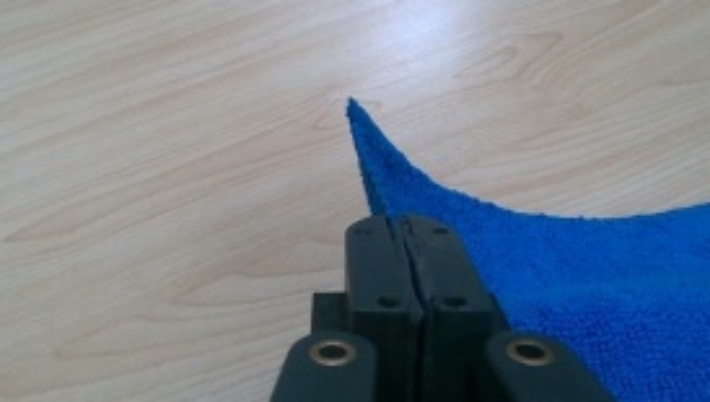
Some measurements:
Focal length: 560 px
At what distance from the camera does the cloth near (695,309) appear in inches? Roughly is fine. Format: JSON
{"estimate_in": 7}
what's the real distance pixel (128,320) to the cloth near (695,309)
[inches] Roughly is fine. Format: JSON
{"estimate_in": 7}
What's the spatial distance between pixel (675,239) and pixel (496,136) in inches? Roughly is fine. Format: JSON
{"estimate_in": 3}
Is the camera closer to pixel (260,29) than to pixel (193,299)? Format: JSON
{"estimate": false}
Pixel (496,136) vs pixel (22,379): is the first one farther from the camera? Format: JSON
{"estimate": true}
